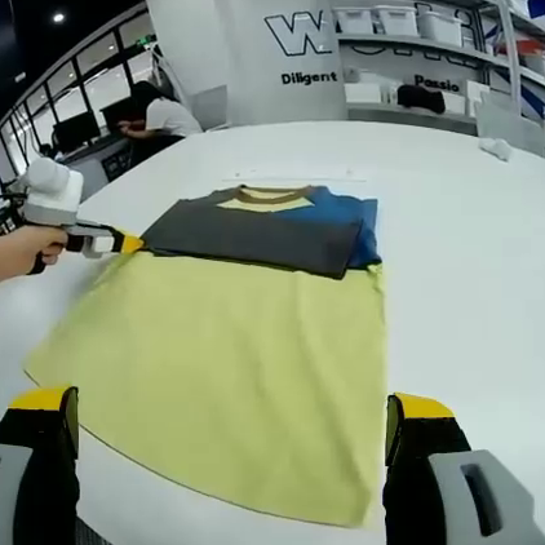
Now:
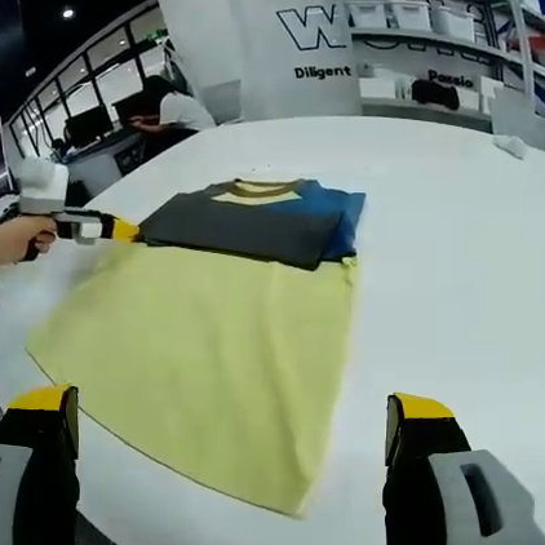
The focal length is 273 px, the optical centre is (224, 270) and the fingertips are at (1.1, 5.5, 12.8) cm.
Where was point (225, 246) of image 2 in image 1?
[242, 255]
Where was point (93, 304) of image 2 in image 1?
[97, 312]
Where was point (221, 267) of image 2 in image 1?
[239, 277]
